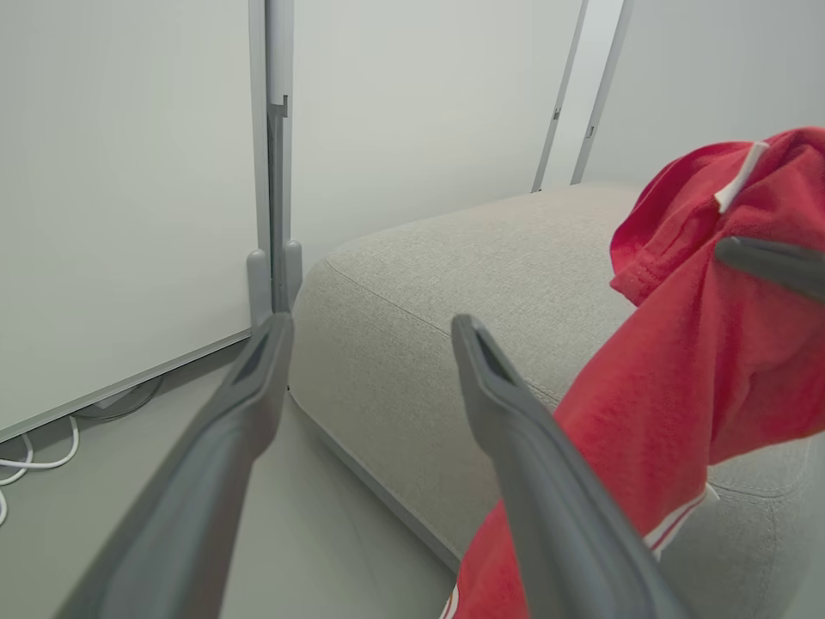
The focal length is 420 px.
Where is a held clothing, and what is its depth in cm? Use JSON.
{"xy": [695, 377], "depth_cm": 15.6}
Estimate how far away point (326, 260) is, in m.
0.54
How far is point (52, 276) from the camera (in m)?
0.53
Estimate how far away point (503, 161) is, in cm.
125.2
